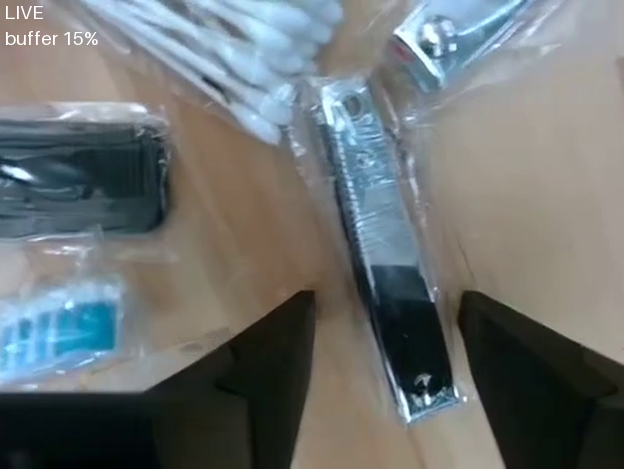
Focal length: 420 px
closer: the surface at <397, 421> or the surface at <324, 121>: the surface at <324, 121>
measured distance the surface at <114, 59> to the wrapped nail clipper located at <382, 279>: 79 millimetres
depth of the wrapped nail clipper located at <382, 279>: 96 millimetres
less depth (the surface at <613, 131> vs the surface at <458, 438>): the surface at <613, 131>
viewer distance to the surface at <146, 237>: 109 millimetres
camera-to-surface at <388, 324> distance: 98 millimetres
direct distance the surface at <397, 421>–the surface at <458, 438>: 18 millimetres
